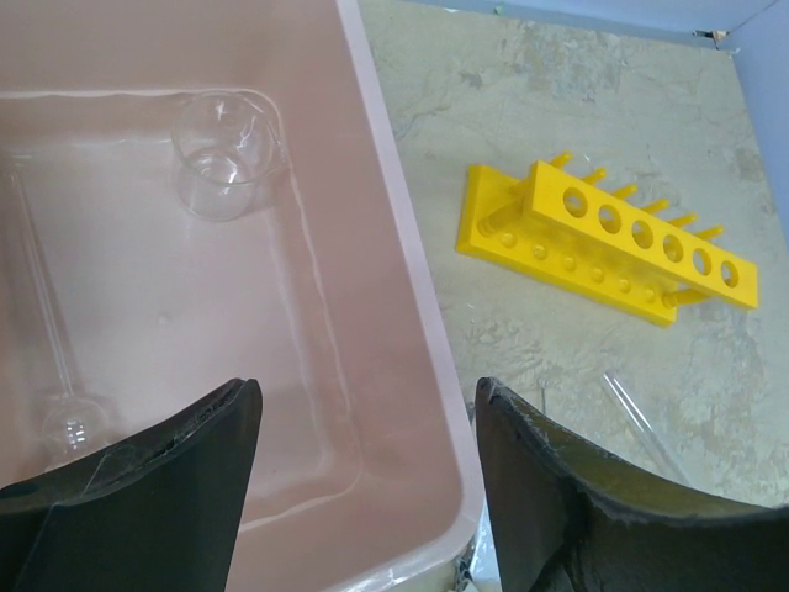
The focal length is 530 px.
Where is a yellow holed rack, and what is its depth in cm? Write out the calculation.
Pixel: (583, 259)
Edges: (468, 185), (757, 291)
Size in pixels = √((757 − 468)² + (291 − 185)²) = 308 px
Actual size ≈ 24.8 cm
Distance from the camera = focal length × actual size ÷ size in pixels = 530 × 24.8 ÷ 308 = 42.7 cm
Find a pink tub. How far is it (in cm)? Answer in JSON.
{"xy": [25, 93], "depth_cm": 28.0}
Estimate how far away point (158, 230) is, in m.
0.33
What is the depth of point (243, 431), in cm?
13.1
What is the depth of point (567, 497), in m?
0.07
